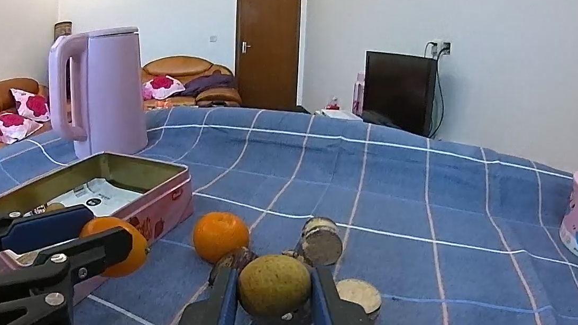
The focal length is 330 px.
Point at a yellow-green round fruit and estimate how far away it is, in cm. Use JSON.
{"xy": [274, 284], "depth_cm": 10.8}
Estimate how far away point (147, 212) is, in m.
0.264
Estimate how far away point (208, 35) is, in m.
3.880
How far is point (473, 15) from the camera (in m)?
1.156
